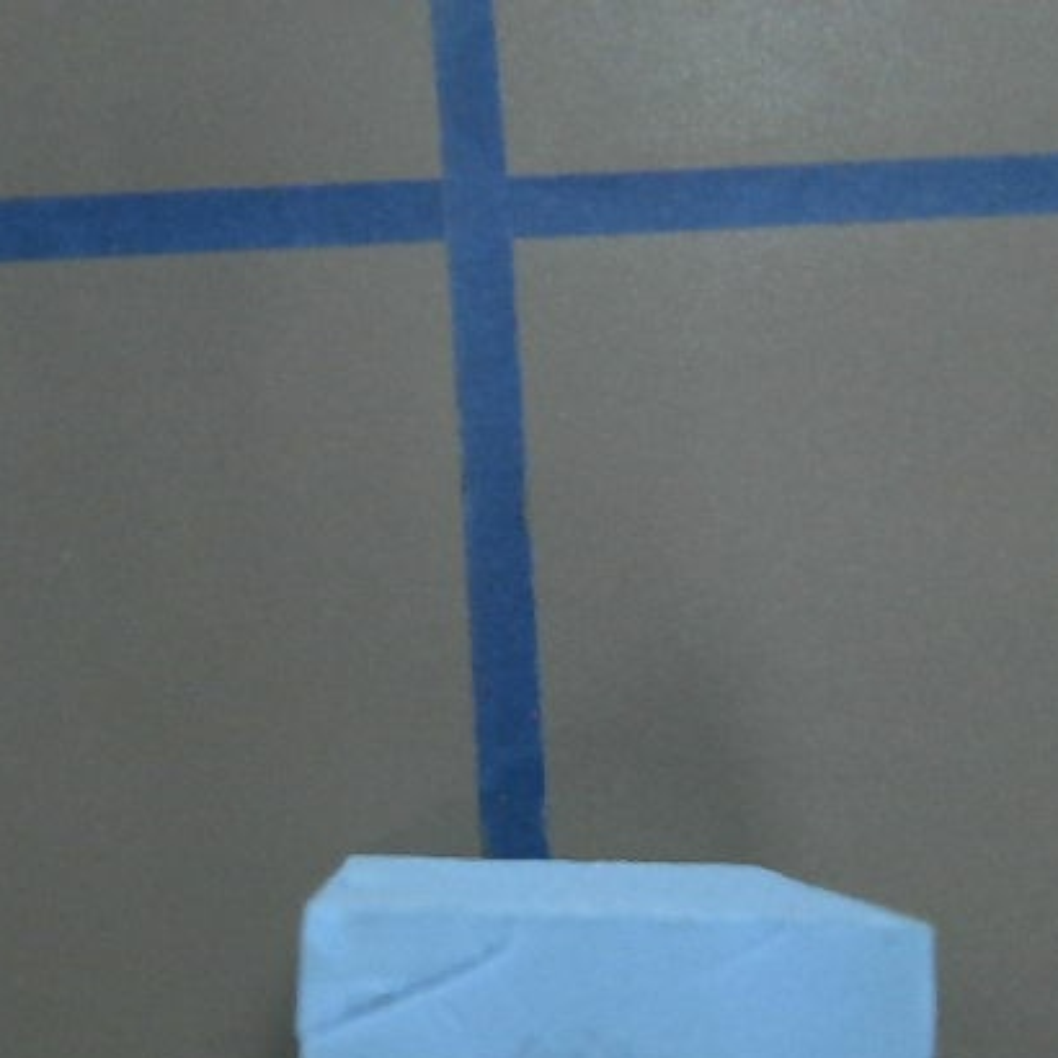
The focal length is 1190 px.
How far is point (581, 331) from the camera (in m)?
0.183
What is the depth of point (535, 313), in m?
0.183
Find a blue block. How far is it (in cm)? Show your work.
Location: (556, 1046)
Opposite edges: (303, 1047), (932, 1047)
Size in pixels = 932 - 303 = 629 px
True size ≈ 6.0 cm
Depth = focal length * true size / size in pixels = 1190 * 6.0 / 629 = 11.4 cm
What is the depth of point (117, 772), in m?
0.174
